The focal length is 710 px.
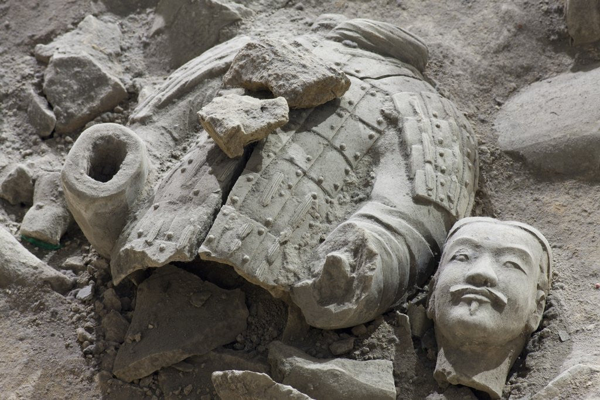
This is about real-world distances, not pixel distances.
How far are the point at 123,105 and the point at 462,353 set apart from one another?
2623 mm

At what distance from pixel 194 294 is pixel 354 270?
781mm

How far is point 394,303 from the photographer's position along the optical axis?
3385 mm

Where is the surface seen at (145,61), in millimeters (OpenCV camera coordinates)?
(-1041, -933, 4781)

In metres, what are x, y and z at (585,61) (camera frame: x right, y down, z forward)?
(1.78, -0.87, 4.44)

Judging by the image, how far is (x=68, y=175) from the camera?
129 inches

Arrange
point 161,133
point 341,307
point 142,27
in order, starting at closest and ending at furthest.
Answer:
point 341,307 < point 161,133 < point 142,27

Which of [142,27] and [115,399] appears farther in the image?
[142,27]

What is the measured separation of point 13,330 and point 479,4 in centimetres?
357

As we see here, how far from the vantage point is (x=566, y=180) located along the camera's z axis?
396cm

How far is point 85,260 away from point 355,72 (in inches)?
70.0

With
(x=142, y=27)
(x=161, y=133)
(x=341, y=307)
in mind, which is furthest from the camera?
(x=142, y=27)

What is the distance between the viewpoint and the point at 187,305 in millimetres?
3350

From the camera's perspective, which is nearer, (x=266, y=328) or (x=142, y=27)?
(x=266, y=328)

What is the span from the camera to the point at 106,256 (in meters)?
3.55

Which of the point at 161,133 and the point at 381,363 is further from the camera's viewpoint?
the point at 161,133

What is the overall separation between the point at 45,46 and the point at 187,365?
2.53 meters

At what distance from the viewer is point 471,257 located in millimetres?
3178

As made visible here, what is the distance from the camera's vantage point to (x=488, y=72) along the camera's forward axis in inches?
181

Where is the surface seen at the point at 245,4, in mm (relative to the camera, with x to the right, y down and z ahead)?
(-373, -1346, 4895)

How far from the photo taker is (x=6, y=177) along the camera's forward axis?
405 centimetres

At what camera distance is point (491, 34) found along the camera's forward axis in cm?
470

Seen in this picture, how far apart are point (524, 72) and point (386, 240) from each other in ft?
6.41
